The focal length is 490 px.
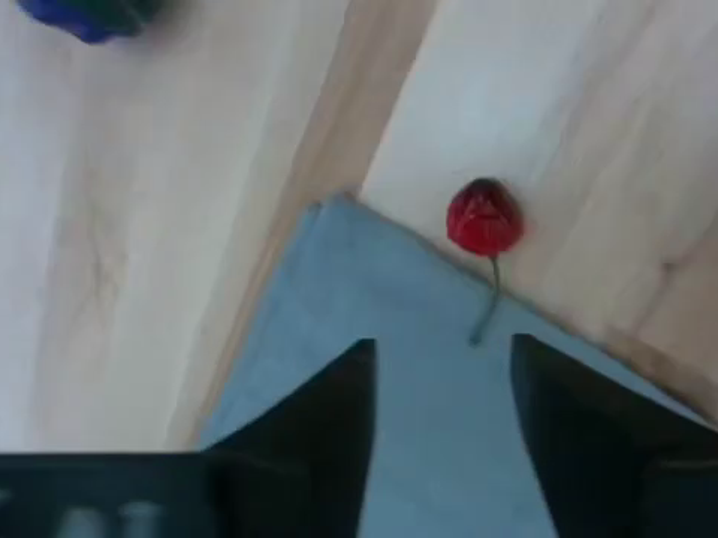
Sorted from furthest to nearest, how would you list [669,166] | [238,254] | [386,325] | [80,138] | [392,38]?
1. [80,138]
2. [238,254]
3. [386,325]
4. [392,38]
5. [669,166]

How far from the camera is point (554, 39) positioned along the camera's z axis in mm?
134

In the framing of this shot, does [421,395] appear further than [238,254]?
No

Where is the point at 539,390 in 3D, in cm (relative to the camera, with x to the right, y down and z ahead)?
(3.3, 2.2, 8.5)

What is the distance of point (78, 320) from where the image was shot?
244 mm

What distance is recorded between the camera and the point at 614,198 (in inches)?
5.37

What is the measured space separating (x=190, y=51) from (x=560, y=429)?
17.8 centimetres

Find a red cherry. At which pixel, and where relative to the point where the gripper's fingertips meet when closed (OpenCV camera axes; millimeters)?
(483, 220), offset (19, -35, 36)

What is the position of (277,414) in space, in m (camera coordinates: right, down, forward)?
(-0.012, 0.021, 0.070)

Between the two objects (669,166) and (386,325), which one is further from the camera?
(386,325)

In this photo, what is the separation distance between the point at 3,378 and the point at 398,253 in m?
0.247

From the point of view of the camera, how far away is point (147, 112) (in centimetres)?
19.8

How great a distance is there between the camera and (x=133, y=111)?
0.659 ft

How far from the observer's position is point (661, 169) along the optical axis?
13.0cm

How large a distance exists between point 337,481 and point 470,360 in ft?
0.341

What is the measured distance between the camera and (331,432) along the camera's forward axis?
6.5 centimetres

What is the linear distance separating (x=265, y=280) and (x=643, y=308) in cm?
13.4

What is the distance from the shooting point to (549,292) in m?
0.150
